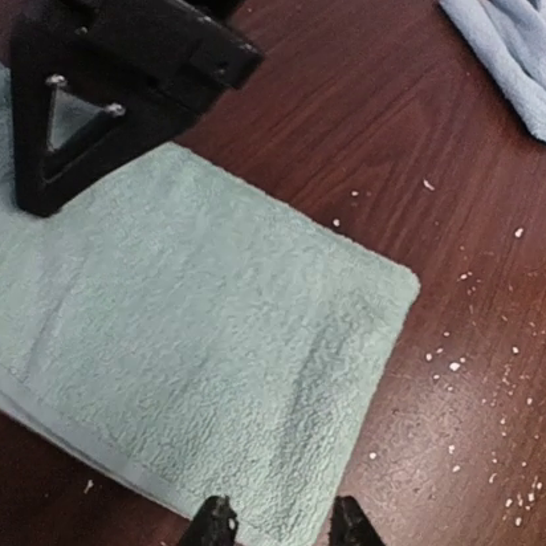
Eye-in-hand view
Query: Forward distance along the tool axis, fingertips to the towel at x=182, y=331 in meters?
Result: Still 0.087 m.
Query: Is the towel at x=182, y=331 found on the right side of the jaws from the camera's view?
Result: no
